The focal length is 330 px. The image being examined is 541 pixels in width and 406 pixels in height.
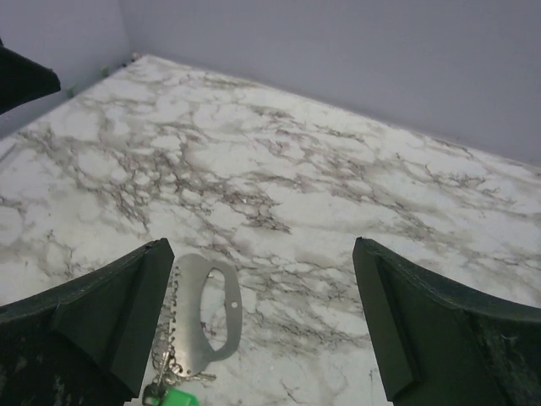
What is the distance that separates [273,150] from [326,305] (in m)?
0.294

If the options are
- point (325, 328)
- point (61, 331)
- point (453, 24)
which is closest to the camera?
point (61, 331)

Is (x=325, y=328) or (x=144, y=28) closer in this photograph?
(x=325, y=328)

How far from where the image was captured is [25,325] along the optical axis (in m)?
0.064

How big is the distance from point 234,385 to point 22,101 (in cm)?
31.0

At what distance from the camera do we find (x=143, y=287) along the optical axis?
0.384 feet

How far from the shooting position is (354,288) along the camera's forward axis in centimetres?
41.7

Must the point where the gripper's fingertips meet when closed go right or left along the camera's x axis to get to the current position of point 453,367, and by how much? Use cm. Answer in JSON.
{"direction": "right", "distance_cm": 4.2}

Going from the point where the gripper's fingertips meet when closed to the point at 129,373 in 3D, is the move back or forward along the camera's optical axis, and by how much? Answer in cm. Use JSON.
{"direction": "back", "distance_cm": 4.3}

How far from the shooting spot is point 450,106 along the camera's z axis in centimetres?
58.7

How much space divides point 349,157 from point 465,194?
19.4 centimetres

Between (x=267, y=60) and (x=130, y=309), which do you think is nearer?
(x=130, y=309)

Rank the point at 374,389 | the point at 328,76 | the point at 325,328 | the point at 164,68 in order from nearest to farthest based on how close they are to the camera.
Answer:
the point at 374,389 < the point at 325,328 < the point at 328,76 < the point at 164,68

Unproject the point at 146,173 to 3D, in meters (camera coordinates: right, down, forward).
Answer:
(-0.208, -0.052, 0.543)

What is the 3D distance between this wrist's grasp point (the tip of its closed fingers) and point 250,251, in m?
0.305

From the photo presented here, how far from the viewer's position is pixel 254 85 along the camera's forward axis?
73.3cm

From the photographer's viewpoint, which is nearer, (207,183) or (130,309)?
(130,309)

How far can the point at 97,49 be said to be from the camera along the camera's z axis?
76.2cm

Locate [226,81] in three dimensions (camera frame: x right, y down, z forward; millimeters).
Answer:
(-103, -276, 738)

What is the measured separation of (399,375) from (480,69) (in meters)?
0.588

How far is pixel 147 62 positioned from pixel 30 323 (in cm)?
85.5

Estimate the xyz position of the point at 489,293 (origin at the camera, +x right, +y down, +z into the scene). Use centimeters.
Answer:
(27.5, 11.1, 41.6)

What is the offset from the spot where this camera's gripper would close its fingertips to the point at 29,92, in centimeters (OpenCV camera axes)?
(-14.9, -9.1, 5.9)

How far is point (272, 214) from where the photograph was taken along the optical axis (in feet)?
1.614

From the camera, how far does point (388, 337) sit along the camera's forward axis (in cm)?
10.5

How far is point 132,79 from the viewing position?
29.04 inches

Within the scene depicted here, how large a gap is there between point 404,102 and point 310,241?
351 mm
